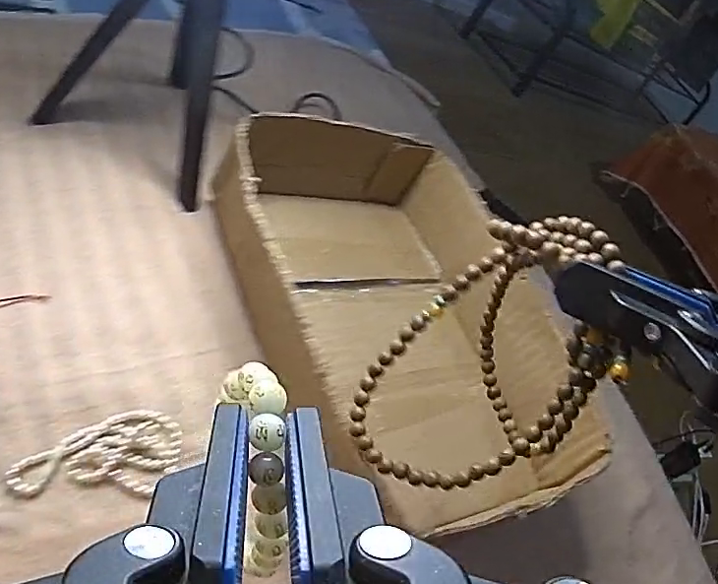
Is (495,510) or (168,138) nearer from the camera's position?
(495,510)

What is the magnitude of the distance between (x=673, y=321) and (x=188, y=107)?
0.293 meters

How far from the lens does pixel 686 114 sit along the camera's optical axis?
2830mm

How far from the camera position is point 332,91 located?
1.822 feet

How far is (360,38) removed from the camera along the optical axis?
27.45 inches

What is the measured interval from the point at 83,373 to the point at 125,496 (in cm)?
6.4

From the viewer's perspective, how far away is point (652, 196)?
159.5 centimetres

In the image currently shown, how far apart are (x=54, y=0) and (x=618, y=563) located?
0.654 meters

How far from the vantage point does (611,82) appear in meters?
2.668

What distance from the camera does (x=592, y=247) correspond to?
20.8 cm

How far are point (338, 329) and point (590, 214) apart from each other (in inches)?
54.15

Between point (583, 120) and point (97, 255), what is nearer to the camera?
point (97, 255)

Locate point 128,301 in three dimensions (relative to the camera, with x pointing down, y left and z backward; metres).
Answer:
(0.006, 0.122, -0.305)

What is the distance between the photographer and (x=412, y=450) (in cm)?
32.8

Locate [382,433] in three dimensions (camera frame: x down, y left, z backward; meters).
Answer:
(0.077, -0.014, -0.325)

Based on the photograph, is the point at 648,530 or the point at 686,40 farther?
the point at 686,40

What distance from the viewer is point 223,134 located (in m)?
0.433

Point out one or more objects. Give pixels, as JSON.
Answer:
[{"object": "pale bead bracelet", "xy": [263, 437]}, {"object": "open cardboard box", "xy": [261, 201]}, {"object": "tripod", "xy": [187, 33]}, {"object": "white pearl string", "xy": [103, 452]}]
